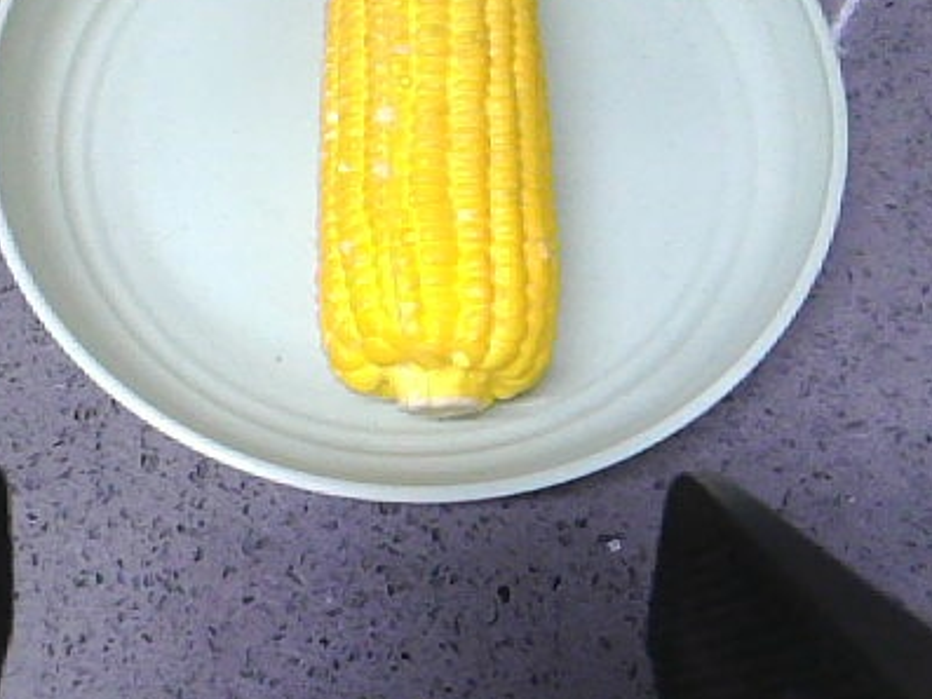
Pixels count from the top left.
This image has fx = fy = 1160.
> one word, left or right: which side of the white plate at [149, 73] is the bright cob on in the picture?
Right
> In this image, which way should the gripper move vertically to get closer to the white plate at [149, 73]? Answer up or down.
Up
